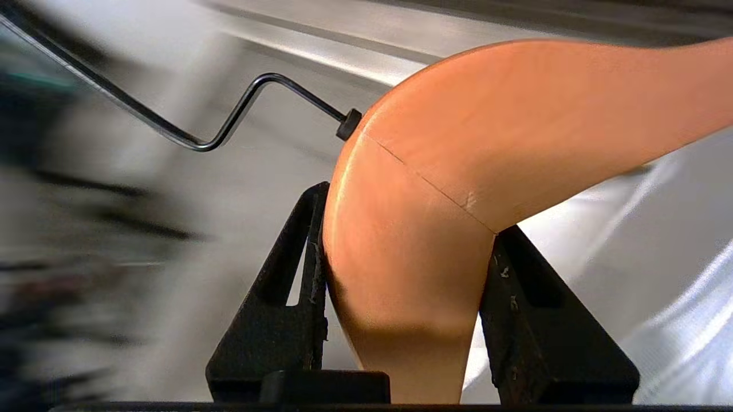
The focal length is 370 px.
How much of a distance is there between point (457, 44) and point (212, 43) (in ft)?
3.462

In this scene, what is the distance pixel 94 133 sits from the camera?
4.001ft

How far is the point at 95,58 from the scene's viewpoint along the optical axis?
1153mm

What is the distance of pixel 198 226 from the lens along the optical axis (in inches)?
47.37

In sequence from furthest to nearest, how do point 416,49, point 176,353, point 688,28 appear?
point 176,353, point 416,49, point 688,28

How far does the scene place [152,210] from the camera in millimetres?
1321

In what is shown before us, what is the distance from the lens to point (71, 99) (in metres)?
1.179

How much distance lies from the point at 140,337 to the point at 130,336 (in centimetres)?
5.1

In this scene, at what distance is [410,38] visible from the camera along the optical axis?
69.9 cm

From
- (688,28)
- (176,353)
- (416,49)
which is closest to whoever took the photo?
(688,28)

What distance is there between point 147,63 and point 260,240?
0.742m

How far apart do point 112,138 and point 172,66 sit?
1.056 feet

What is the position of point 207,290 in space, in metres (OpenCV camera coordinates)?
(-0.477, 0.250, 1.105)

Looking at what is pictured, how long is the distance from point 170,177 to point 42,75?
45.4cm

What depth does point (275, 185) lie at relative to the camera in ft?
3.638

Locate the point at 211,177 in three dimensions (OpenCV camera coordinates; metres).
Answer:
(-0.523, -0.100, 1.249)

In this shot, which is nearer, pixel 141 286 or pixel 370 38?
pixel 370 38

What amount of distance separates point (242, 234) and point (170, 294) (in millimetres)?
317

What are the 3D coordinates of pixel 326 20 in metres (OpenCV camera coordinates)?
(-0.090, -0.411, 0.817)

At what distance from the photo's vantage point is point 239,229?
1123mm

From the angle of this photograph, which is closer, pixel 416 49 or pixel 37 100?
pixel 416 49

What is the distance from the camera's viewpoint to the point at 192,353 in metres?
1.055

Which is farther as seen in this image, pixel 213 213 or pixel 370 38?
pixel 213 213
